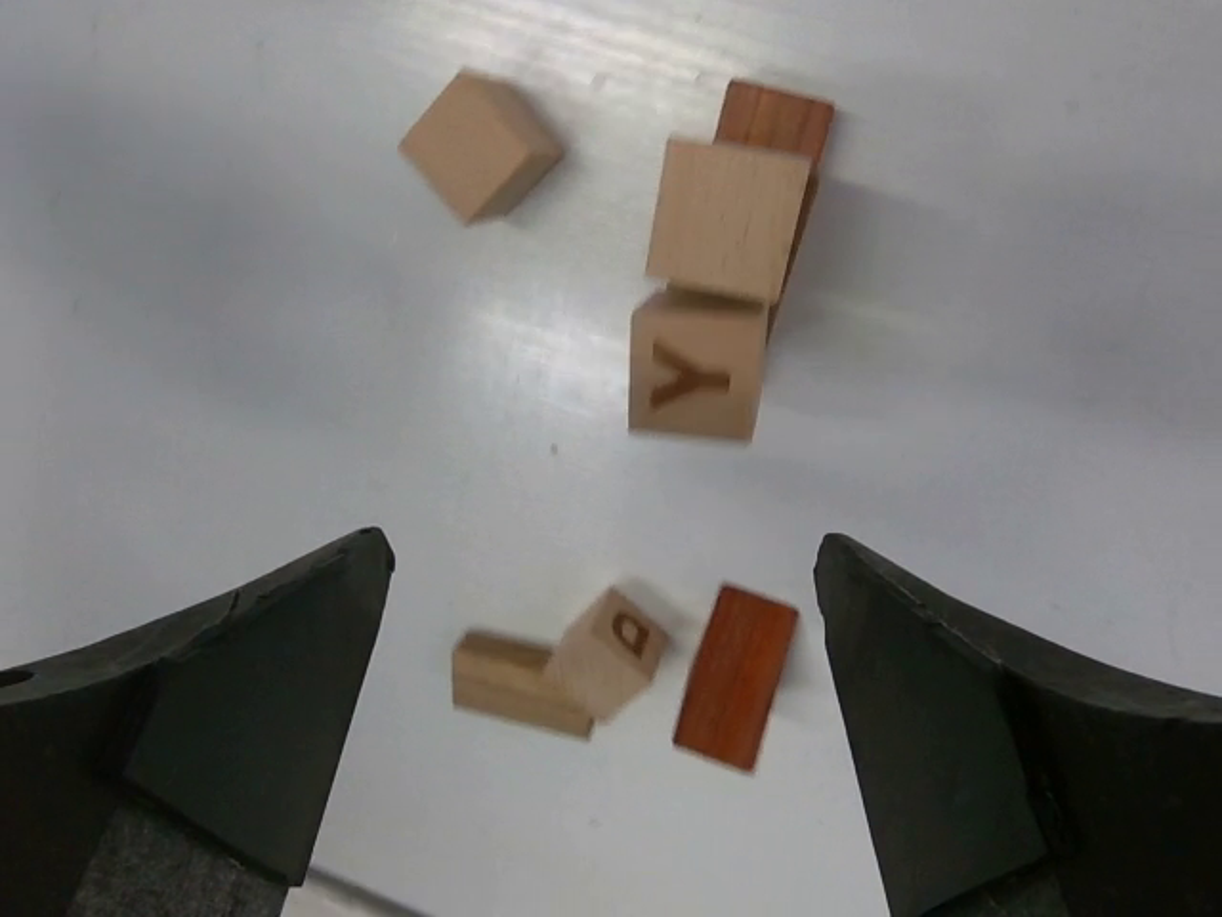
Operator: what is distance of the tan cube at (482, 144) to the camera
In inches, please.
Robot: About 8.2 inches.
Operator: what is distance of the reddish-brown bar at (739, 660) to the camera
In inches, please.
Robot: About 10.5 inches.
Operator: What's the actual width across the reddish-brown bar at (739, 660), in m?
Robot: About 0.030 metres.
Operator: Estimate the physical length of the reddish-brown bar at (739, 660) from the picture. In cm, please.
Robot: About 5.7 centimetres.
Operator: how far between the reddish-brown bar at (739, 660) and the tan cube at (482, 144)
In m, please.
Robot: About 0.187 metres.
